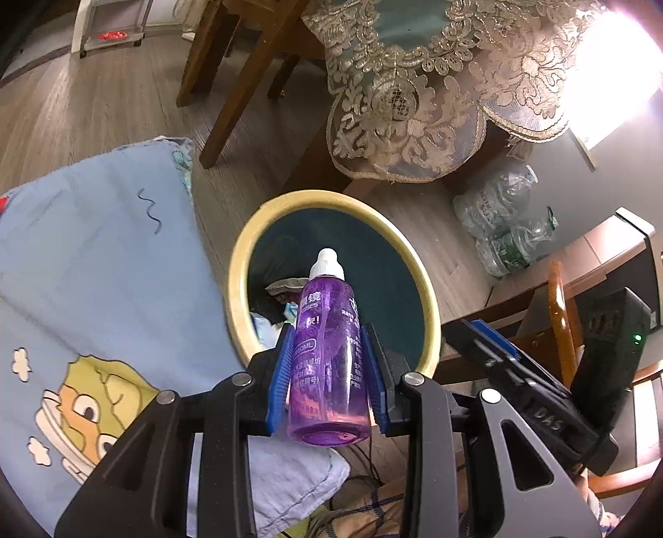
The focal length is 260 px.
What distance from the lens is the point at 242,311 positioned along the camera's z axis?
0.606 feet

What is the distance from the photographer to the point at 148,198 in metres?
0.199

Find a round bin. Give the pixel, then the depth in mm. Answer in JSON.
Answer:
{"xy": [249, 248], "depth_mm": 211}

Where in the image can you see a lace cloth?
[414, 104]

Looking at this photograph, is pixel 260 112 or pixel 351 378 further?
pixel 260 112

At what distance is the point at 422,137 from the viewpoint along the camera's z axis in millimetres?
243

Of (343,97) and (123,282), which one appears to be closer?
(123,282)

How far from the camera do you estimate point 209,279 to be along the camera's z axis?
0.693 ft

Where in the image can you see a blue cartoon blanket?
(104,269)

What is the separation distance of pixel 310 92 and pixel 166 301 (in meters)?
1.172

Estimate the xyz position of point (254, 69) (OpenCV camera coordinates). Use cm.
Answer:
(-13.6, -37.0, 34.4)

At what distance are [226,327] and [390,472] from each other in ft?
1.780

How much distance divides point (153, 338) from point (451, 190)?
1474 millimetres

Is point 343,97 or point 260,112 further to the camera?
point 260,112

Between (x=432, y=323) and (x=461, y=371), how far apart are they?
0.111m

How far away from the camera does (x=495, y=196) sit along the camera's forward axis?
3.292 feet

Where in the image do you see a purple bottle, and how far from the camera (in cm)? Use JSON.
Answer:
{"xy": [327, 352], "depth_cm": 9.8}

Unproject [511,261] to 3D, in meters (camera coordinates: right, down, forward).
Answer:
(0.927, -0.048, 1.053)

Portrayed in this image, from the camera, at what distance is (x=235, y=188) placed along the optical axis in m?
0.563

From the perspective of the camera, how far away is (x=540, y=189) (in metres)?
0.873

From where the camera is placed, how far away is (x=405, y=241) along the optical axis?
33.7 cm
